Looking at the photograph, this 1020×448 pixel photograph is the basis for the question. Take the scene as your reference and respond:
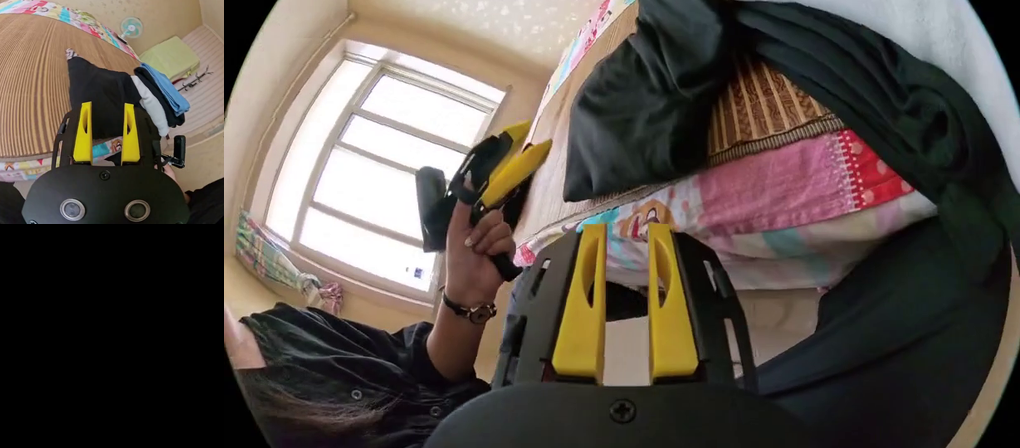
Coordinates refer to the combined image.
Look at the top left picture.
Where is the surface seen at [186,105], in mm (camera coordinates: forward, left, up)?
(357, -370, 26)

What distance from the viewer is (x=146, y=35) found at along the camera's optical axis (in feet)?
4.91

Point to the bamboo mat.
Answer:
[15,76]

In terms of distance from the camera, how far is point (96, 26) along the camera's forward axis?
34.87 inches

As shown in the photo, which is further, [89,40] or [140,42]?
[140,42]

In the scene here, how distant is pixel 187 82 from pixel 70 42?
2931mm

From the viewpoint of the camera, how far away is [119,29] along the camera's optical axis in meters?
1.29

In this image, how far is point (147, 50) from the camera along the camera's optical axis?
195.1 centimetres

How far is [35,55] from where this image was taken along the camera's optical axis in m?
0.23

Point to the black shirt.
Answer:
(98, 89)

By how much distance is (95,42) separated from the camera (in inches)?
23.28

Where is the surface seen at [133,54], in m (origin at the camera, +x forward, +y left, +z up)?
(1.247, -0.354, 0.915)

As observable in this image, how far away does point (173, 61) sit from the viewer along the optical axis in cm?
169.9

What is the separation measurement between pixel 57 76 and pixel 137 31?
158.8cm

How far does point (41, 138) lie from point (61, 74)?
0.23m

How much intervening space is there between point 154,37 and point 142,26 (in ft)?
2.91

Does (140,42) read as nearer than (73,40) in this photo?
No

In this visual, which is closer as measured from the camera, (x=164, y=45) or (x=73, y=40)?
(x=73, y=40)

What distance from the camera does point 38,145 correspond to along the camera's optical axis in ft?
0.52
